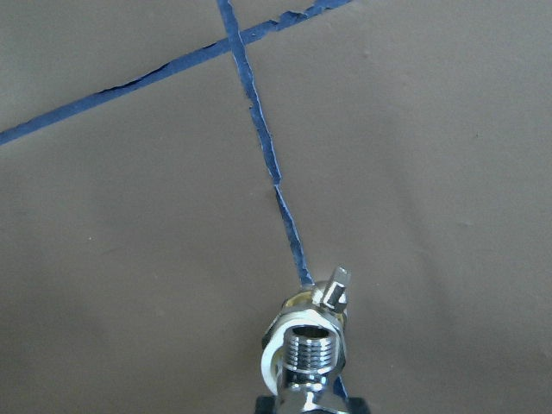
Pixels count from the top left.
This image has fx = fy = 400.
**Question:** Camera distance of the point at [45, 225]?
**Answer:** Maybe 321 mm.

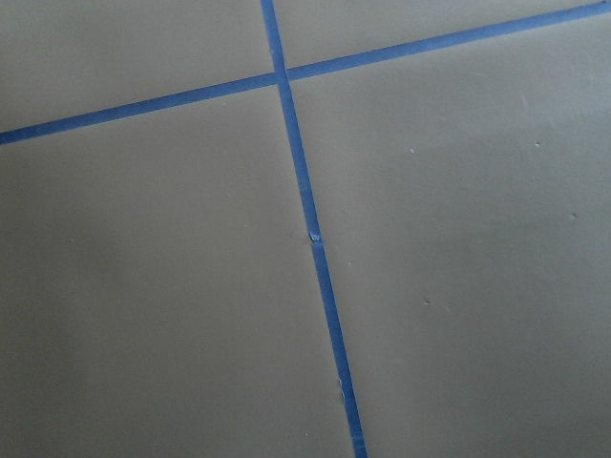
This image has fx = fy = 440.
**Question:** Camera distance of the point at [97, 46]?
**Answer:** Maybe 361 mm.

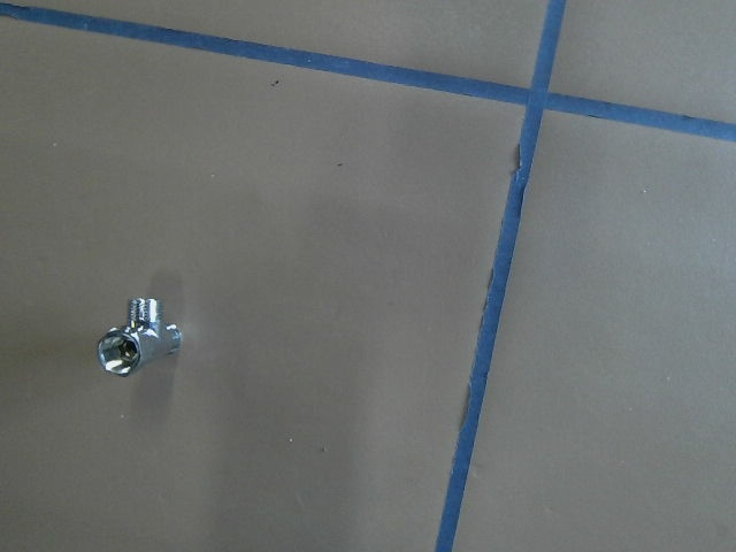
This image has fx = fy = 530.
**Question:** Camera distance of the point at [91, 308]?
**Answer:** Maybe 342 mm.

